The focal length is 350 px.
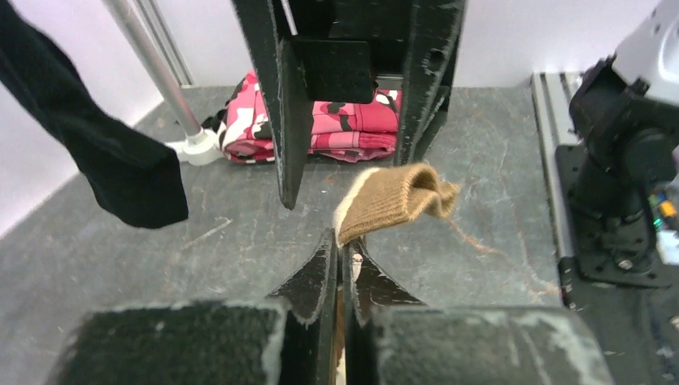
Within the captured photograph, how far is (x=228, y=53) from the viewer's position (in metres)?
0.733

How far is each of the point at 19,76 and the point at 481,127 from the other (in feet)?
1.624

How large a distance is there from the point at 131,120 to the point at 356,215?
2.399 feet

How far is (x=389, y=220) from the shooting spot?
10.7 cm

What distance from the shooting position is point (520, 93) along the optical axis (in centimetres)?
55.8

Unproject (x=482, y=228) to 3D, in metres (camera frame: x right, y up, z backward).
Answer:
(0.156, -0.039, -0.380)

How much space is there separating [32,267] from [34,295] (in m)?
0.054

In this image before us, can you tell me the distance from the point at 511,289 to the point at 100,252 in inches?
18.79

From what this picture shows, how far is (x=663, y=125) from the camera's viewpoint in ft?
0.862

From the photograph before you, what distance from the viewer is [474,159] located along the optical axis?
0.460 m

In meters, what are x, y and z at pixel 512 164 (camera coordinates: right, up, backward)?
(0.221, 0.036, -0.443)

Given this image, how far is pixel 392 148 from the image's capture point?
45.3 centimetres

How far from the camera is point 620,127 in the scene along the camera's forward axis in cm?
27.2

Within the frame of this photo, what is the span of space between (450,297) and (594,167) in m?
0.184

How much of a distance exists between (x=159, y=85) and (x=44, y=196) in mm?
292

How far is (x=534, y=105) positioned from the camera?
1.750 ft

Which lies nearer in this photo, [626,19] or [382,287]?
[382,287]

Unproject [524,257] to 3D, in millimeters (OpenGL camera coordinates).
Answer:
(186, -65, -347)

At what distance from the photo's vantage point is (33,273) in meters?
0.438

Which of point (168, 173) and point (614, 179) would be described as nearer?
point (168, 173)

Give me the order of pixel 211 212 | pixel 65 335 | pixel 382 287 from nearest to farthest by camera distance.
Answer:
1. pixel 382 287
2. pixel 65 335
3. pixel 211 212

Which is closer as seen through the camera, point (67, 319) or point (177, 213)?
point (177, 213)

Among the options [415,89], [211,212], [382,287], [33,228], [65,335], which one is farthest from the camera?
[33,228]
